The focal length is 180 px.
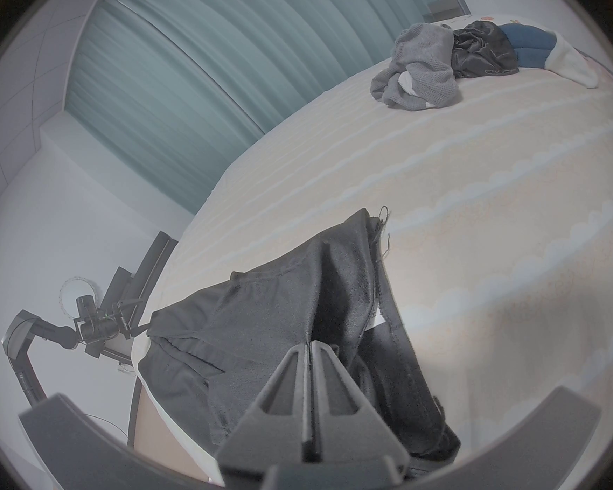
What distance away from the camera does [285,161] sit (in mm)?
433

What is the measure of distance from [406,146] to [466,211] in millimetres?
122

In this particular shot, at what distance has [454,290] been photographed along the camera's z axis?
0.301ft

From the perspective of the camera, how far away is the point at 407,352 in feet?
0.292

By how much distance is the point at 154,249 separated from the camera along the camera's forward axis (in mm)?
1821

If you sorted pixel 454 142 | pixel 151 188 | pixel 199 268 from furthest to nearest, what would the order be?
pixel 151 188 > pixel 199 268 > pixel 454 142

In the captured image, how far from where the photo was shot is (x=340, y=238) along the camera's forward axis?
0.472 ft

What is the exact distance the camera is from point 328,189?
23.5cm

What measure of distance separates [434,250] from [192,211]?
9.080 ft

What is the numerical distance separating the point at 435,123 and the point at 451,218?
0.539ft

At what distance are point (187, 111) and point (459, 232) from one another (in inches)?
78.26

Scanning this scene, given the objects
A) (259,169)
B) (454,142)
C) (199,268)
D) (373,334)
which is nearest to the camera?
(373,334)

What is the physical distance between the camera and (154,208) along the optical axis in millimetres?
1873

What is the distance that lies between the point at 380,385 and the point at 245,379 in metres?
0.108

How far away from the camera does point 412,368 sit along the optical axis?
0.082 meters

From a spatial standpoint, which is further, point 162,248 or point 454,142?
point 162,248

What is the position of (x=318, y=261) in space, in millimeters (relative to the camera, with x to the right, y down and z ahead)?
(10, 13, 140)

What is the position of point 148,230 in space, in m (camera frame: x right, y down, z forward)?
(-2.001, -0.206, 1.842)

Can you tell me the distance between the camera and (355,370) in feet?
0.300

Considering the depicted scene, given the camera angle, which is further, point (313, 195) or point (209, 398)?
point (313, 195)

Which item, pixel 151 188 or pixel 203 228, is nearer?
pixel 203 228

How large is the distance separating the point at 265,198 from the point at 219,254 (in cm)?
15.0

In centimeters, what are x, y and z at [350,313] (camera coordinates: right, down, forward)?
(2.9, 4.5, 11.2)
